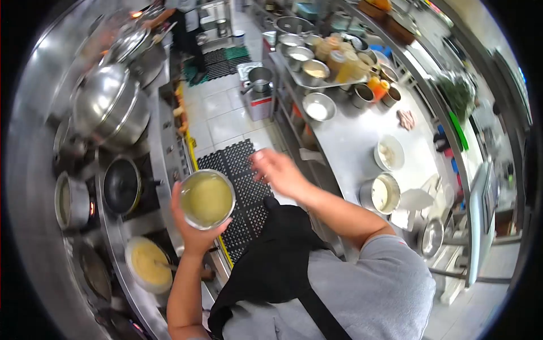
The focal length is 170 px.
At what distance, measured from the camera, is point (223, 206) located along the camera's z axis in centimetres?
40.3

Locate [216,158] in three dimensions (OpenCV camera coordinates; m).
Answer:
(-0.534, -0.090, 1.604)

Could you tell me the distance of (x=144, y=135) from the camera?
767 millimetres

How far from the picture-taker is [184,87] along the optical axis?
1681 millimetres

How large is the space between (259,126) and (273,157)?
1.318m

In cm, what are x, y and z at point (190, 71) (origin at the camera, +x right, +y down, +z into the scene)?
(-106.9, -126.4, 185.8)

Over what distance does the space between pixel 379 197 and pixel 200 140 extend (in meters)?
1.604

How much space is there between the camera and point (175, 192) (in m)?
0.301

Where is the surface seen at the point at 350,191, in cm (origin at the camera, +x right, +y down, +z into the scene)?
(35.8, 10.9, 72.7)

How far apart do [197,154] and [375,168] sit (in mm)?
1512

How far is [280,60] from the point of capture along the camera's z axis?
77.3 cm

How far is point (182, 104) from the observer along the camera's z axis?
5.207ft

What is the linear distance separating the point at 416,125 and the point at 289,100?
92.8 centimetres

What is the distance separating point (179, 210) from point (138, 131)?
0.749 metres

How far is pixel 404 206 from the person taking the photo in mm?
719

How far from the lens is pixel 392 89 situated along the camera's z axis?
31.52 inches

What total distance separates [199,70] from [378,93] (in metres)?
2.072

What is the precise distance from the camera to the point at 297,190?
1.208ft
